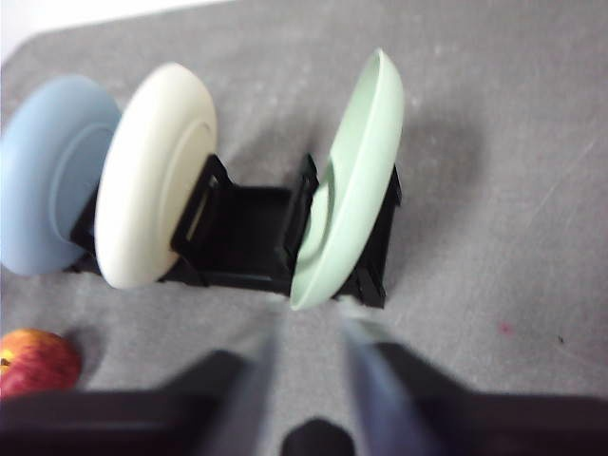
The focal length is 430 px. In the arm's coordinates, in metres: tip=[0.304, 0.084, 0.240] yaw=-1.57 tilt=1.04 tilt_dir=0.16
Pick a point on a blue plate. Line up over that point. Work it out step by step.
Blue plate: at (58, 137)
Spot straight below the gripper: (389, 446)
Gap right in the picture ~ -0.248 m
Gap up in the picture ~ 0.226 m
Picture right, in the arm's axes = (cos(yaw), sin(yaw)) = (cos(-1.57), sin(-1.57)) = (0.001, -1.000)
Picture up, in the arm's axes = (-sin(yaw), cos(yaw)) = (1.000, 0.001)
Move = gap right * picture right + gap up * picture up = -0.248 * (0.001, -1.000) + 0.226 * (1.000, 0.001) = (0.226, 0.248) m
New position = tip + move = (0.304, 0.084) + (0.226, 0.248) = (0.530, 0.332) m
Length of the move = sqrt(0.226**2 + 0.248**2) = 0.336 m
Lined up before the move (within 0.02 m)? 0.336 >= 0.02, so no
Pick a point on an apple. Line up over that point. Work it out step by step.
Apple: at (39, 361)
Spot straight below the gripper: (389, 446)
Gap right in the picture ~ -0.286 m
Gap up in the picture ~ 0.067 m
Picture right, in the arm's axes = (cos(yaw), sin(yaw)) = (cos(-1.57), sin(-1.57)) = (0.001, -1.000)
Picture up, in the arm's axes = (-sin(yaw), cos(yaw)) = (1.000, 0.001)
Move = gap right * picture right + gap up * picture up = -0.286 * (0.001, -1.000) + 0.067 * (1.000, 0.001) = (0.067, 0.286) m
New position = tip + move = (0.304, 0.084) + (0.067, 0.286) = (0.371, 0.370) m
Length of the move = sqrt(0.067**2 + 0.286**2) = 0.294 m
Lined up before the move (within 0.02 m)? 0.294 >= 0.02, so no
